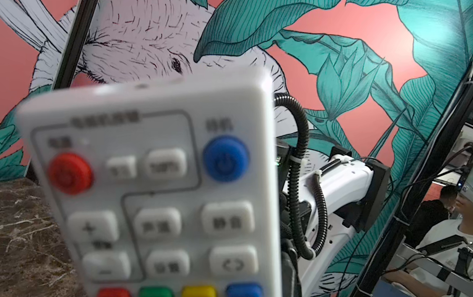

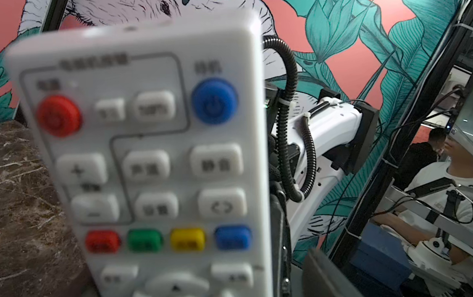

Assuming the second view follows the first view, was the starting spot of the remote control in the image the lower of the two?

Yes

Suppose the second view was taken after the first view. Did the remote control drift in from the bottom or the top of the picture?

The bottom

